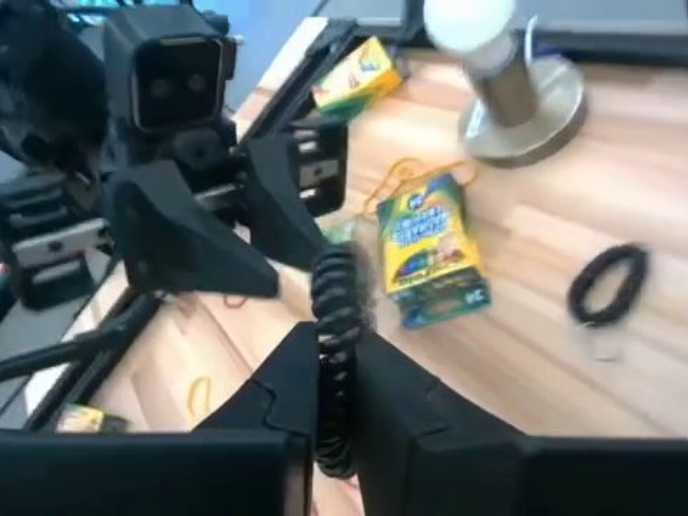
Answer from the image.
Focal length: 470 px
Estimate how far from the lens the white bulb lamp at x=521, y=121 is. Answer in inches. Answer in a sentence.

From where the picture was taken, the white bulb lamp at x=521, y=121 is about 14.6in away.

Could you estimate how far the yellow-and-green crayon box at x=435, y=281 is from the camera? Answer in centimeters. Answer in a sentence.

From the viewpoint of this photo, the yellow-and-green crayon box at x=435, y=281 is 35.2cm away.

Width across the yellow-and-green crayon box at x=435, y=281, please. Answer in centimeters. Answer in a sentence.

The yellow-and-green crayon box at x=435, y=281 measures 7.4cm across.

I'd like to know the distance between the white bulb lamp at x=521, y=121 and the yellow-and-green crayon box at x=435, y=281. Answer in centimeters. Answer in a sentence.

The straight-line distance between the white bulb lamp at x=521, y=121 and the yellow-and-green crayon box at x=435, y=281 is 15.0cm.

